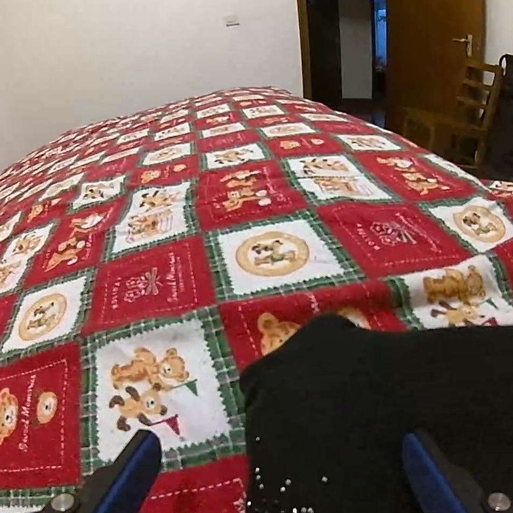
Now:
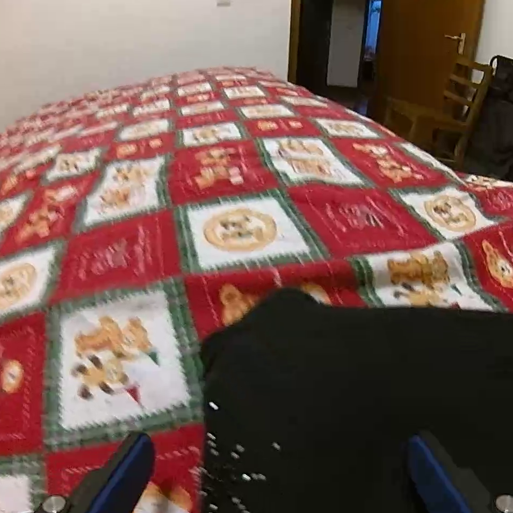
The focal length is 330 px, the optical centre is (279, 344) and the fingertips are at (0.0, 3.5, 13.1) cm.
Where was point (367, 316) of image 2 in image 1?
[407, 337]
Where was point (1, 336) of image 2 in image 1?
[34, 366]
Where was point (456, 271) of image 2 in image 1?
[491, 284]
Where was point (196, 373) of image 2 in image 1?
[236, 404]
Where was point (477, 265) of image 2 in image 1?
[511, 276]
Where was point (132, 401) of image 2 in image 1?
[171, 433]
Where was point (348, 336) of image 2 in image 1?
[390, 362]
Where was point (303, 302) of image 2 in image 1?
[343, 327]
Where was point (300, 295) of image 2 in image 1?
[339, 320]
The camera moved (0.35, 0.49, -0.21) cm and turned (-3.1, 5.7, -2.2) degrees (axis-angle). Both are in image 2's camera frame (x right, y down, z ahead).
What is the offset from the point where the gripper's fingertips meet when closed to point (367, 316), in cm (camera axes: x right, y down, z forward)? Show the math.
In image 1: (407, 337)
Lens distortion: too large to triangulate
Depth by eye ≈ 14.4 cm
Right of the camera ≈ 4.0 cm
Down from the camera ≈ -1.3 cm
Offset = (right, down, depth) - fingertips = (4.0, -1.3, 14.4) - (0.0, 3.5, 13.1) = (4.0, -4.8, 1.3) cm
If I closed now, would that point be between the fingertips? no
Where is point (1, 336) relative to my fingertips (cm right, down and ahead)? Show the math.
In image 1: (34, 366)
Lens distortion: too large to triangulate
Depth by eye ≈ 16.9 cm
Right of the camera ≈ -19.3 cm
Down from the camera ≈ -0.6 cm
Offset = (right, down, depth) - fingertips = (-19.3, -0.6, 16.9) - (0.0, 3.5, 13.1) = (-19.3, -4.1, 3.8) cm
If I closed now, would that point be between the fingertips? no
